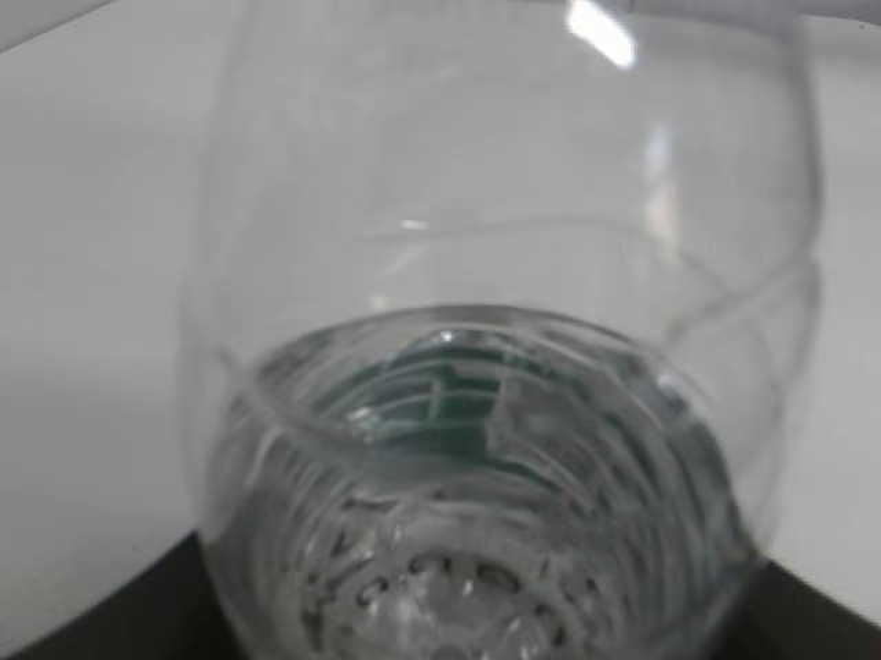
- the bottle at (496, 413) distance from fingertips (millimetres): 61
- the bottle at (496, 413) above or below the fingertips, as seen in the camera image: above
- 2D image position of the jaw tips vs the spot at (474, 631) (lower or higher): higher
